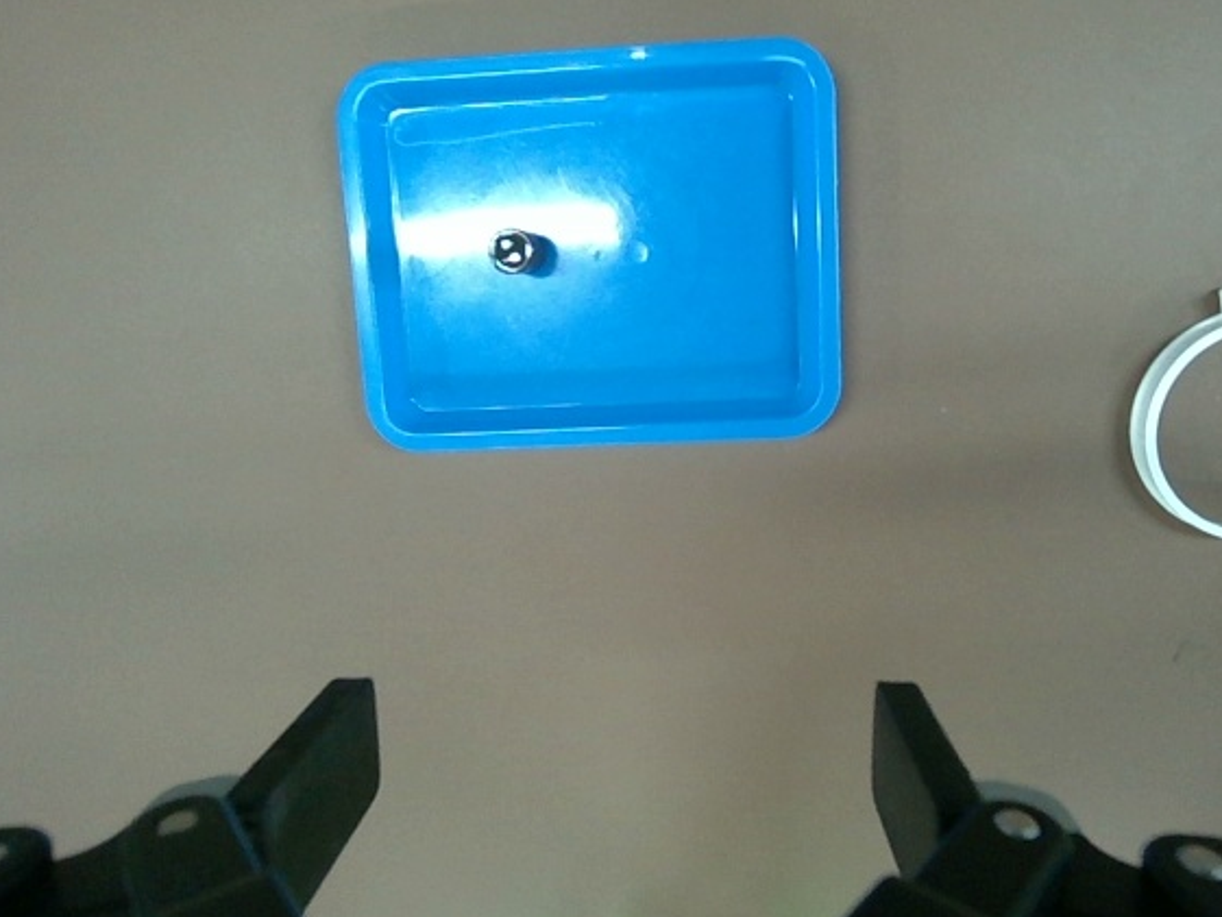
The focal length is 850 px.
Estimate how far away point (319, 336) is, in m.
0.62
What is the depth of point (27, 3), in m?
0.59
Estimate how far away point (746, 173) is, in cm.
58.5
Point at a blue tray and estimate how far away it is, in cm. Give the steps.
Location: (595, 260)
Endpoints: (354, 259), (837, 234)
Size in the image = √((837 - 354)² + (259 - 234)²) = 484 px
Physical size ≈ 33.0 cm
Distance from the camera = focal length × physical size / size in the image = 850 × 33.0 / 484 = 58.0 cm
